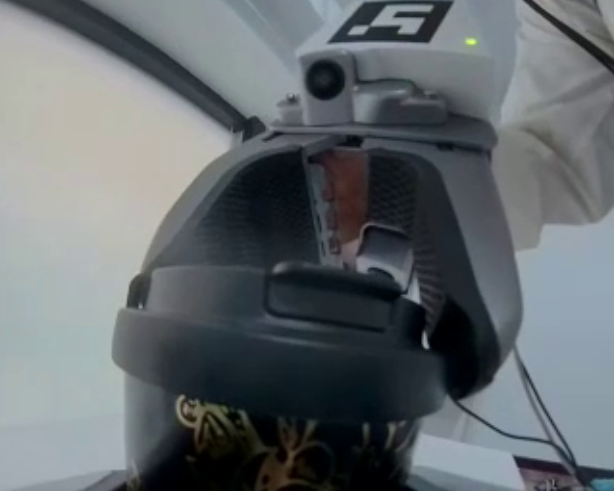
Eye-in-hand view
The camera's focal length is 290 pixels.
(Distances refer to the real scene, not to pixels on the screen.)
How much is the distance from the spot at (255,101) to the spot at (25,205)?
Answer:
about 88.8 centimetres
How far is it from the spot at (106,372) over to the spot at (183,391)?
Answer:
about 83.3 centimetres
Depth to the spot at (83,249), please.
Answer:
about 63.7 centimetres
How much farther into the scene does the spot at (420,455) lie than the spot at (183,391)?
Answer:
about 35.7 centimetres
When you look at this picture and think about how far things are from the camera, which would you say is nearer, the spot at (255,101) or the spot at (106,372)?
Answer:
the spot at (106,372)
